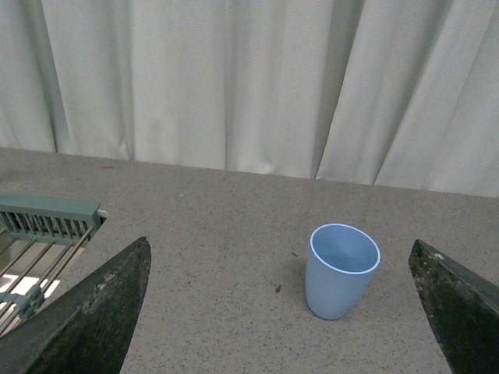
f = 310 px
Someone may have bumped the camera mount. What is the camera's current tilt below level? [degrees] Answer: Around 32°
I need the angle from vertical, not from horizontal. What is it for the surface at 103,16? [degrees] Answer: Around 1°
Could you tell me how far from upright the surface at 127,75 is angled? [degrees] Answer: Around 0°
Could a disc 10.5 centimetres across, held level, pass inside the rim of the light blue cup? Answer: No
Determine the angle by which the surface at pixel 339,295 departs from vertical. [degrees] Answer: Around 8°
